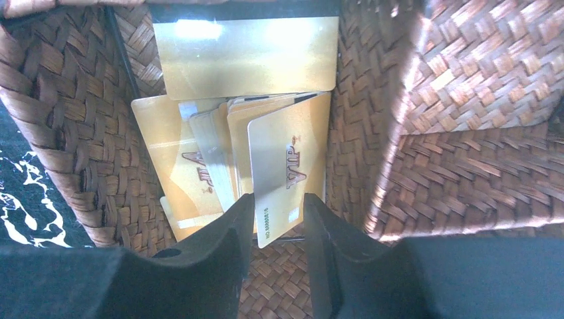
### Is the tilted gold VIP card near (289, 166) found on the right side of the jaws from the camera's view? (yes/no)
yes

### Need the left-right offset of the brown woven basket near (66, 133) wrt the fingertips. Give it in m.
It's 0.06 metres to the left.

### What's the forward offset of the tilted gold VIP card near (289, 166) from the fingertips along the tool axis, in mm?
Still 23 millimetres.

